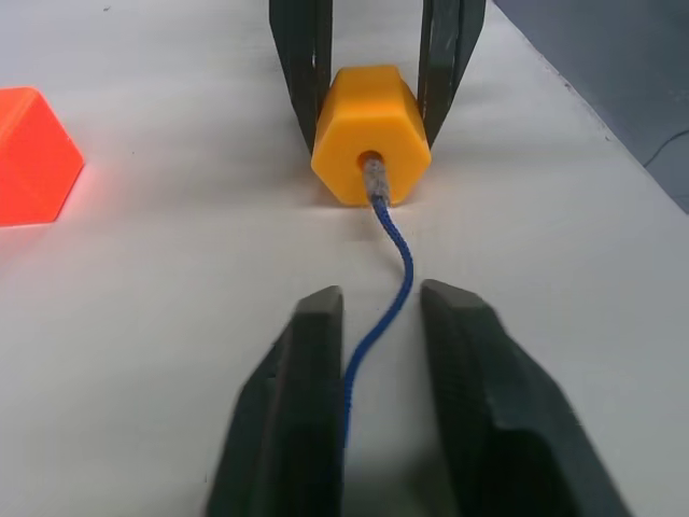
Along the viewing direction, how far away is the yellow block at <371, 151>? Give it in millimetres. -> 108
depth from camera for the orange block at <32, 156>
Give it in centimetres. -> 12.0
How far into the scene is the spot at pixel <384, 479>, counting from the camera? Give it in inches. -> 3.1
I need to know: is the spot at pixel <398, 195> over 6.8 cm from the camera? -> Yes.
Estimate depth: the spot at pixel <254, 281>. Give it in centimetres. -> 11.0
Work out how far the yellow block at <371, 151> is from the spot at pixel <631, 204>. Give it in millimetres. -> 77
